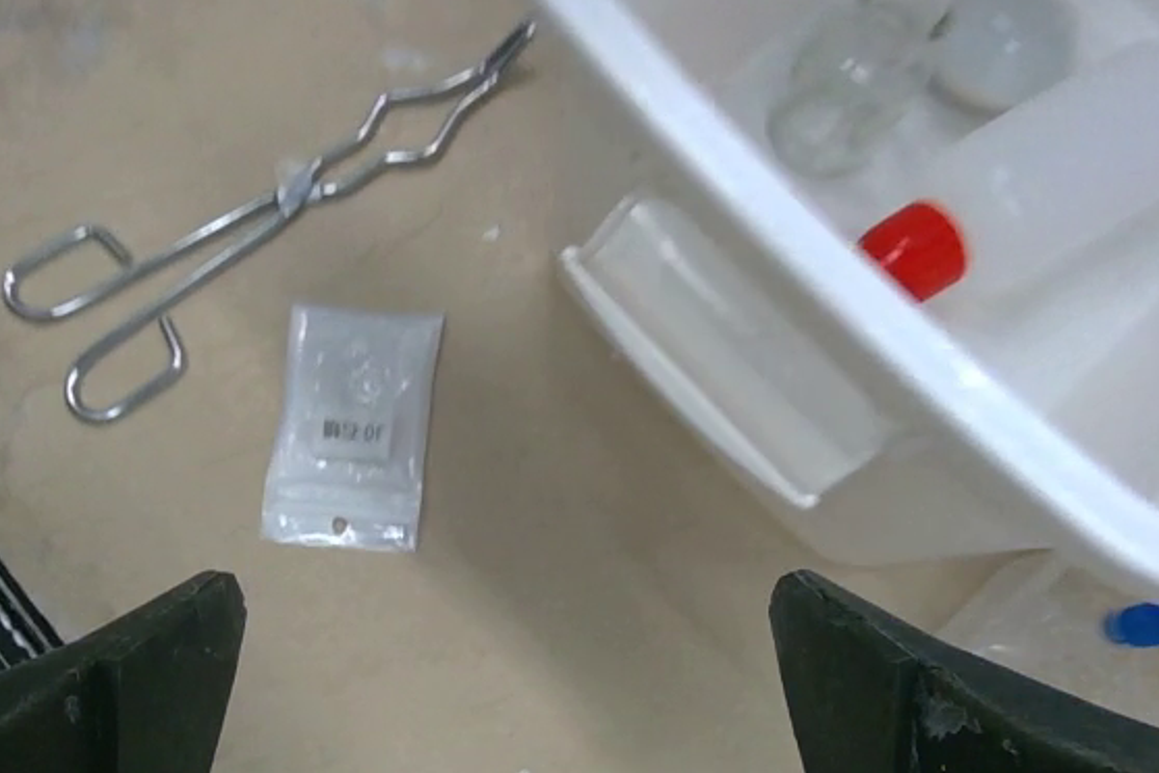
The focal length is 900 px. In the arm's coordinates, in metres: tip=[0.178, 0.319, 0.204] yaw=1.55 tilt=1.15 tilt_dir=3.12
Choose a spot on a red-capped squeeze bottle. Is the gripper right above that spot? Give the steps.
Red-capped squeeze bottle: at (1031, 192)
Going straight down, the gripper lands at: (506, 663)
Error right in the image ≈ 0.189 m
Error up in the image ≈ 0.163 m
Image right, in the arm's axes = (cos(yaw), sin(yaw)) = (cos(1.55), sin(1.55)) = (0.021, 1.000)
Image up, in the arm's axes = (-sin(yaw), cos(yaw)) = (-1.000, 0.021)
Move = error right × image right + error up × image up = 0.189 × (0.021, 1.000) + 0.163 × (-1.000, 0.021) = (-0.159, 0.192) m
Goal = tip + move = (0.178, 0.319) + (-0.159, 0.192) = (0.019, 0.511) m
Distance to move = √((-0.159)² + 0.192²) = 0.249 m
Lined up (within 0.02 m)? 0.249 ≥ 0.02, so no
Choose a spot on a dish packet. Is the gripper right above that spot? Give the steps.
Dish packet: at (349, 424)
Going straight down, the gripper lands at: (506, 663)
Error right in the image ≈ -0.060 m
Error up in the image ≈ 0.089 m
Image right, in the arm's axes = (cos(yaw), sin(yaw)) = (cos(1.55), sin(1.55)) = (0.021, 1.000)
Image up, in the arm's axes = (-sin(yaw), cos(yaw)) = (-1.000, 0.021)
Move = error right × image right + error up × image up = -0.060 × (0.021, 1.000) + 0.089 × (-1.000, 0.021) = (-0.090, -0.058) m
Goal = tip + move = (0.178, 0.319) + (-0.090, -0.058) = (0.088, 0.261) m
Distance to move = √((-0.090)² + (-0.058)²) = 0.107 m
Lined up (within 0.02 m)? 0.107 ≥ 0.02, so no
